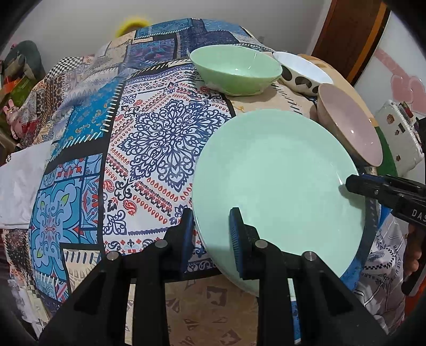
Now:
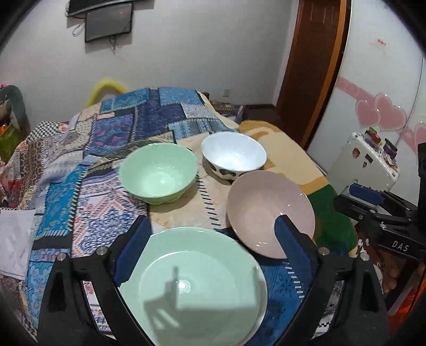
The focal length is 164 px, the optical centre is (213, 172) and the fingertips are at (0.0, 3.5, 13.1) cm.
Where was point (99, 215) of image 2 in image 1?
[152, 109]
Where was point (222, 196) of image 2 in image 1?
[301, 102]
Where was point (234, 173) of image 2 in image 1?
[310, 83]
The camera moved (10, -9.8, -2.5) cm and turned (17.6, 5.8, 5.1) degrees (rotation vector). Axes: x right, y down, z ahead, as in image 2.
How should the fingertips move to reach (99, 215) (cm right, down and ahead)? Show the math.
In image 1: (152, 109)
Lens distortion: too large to triangulate
Depth ≈ 24.7 cm
Right of the camera ≈ -21.6 cm
Down from the camera ≈ 8.3 cm
From the fingertips = (right, down, depth) - fingertips = (-21.6, 8.3, 24.7) - (0.0, 3.5, 13.1) = (-21.6, 4.8, 11.6) cm
Between the fingers? no
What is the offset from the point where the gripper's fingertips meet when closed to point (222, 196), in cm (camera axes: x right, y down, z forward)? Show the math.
In image 1: (301, 102)
Lens distortion: too large to triangulate
Depth ≈ 29.6 cm
Right of the camera = (x - centre x) · depth / focal length = (222 - 213) · 29.6 / 164 = 1.6 cm
Down from the camera = (y - centre y) · depth / focal length = (196 - 172) · 29.6 / 164 = 4.3 cm
From the fingertips = (right, down, depth) - fingertips = (1.6, 4.3, 29.6) - (0.0, 3.5, 13.1) = (1.6, 0.8, 16.5) cm
Between the fingers? no
